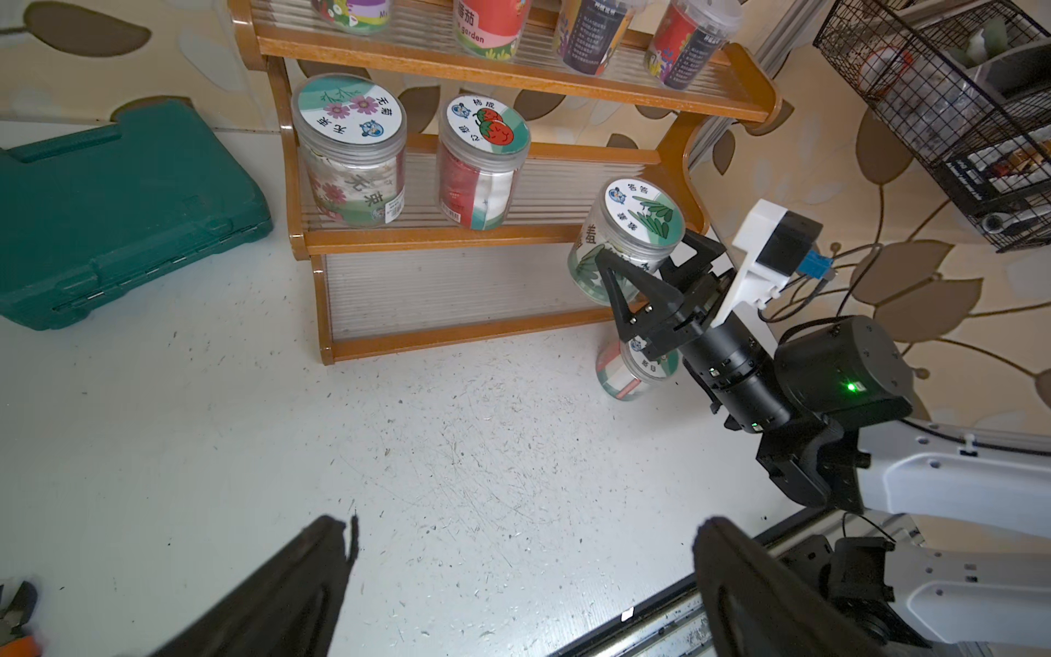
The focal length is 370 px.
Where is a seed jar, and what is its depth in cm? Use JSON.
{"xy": [633, 224], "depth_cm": 31.6}
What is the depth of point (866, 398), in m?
0.266
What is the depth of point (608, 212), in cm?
31.5
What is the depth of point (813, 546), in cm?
51.1
